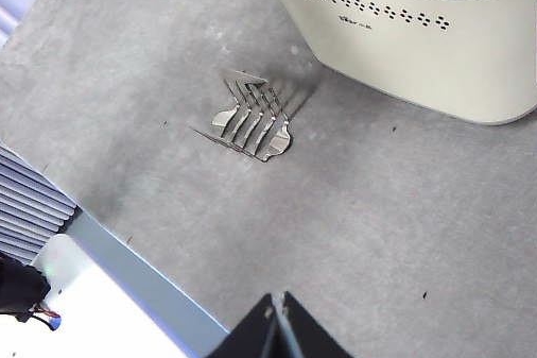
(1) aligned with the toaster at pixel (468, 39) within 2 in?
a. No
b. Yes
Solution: a. No
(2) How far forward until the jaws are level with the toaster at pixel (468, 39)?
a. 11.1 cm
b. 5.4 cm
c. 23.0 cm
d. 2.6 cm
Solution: c. 23.0 cm
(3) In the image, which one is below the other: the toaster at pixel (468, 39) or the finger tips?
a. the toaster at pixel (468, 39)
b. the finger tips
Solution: b. the finger tips
